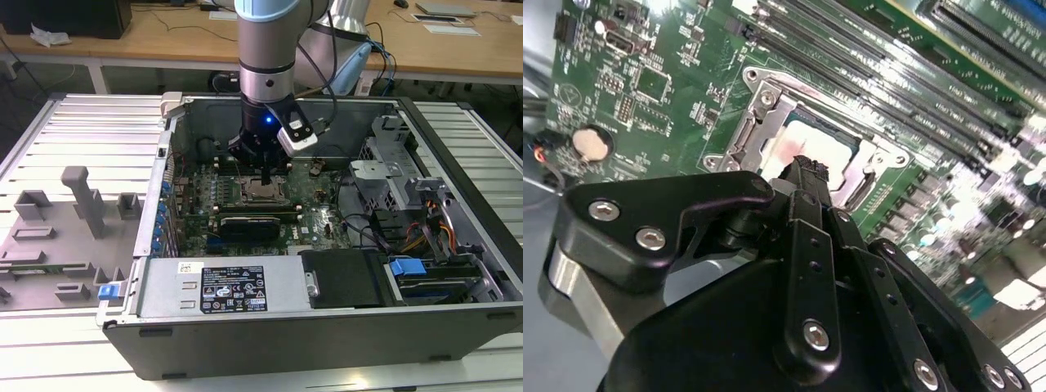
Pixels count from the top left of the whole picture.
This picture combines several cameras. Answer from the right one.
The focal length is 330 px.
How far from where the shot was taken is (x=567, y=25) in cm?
15.8

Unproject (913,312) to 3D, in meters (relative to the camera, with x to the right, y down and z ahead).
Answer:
(0.042, 0.038, 0.103)

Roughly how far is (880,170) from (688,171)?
11.3cm

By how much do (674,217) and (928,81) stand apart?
14.2 cm

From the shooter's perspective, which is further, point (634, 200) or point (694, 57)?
point (694, 57)

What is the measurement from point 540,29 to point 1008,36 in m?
0.24

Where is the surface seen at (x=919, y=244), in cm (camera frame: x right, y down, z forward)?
(8.9, 3.3, 21.1)

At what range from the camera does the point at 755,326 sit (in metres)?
0.07

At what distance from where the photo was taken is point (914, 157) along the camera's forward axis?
0.18 m

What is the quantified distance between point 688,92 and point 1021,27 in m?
0.16

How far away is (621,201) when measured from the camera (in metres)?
0.07

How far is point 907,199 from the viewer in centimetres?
19.3

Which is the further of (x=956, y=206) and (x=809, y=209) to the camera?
(x=956, y=206)

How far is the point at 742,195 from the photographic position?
101 mm

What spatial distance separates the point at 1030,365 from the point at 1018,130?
134 millimetres

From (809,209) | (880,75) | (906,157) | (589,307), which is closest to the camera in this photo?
(589,307)

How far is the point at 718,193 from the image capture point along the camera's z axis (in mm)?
95

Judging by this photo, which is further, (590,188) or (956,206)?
(956,206)

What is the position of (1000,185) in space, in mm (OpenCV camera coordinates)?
(127, -5, 188)

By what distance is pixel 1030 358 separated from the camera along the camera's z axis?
18.5 centimetres

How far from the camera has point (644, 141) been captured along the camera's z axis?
18.9 centimetres

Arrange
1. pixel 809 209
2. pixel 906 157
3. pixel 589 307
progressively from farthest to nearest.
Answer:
pixel 906 157, pixel 809 209, pixel 589 307

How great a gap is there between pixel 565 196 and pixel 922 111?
16.1 centimetres
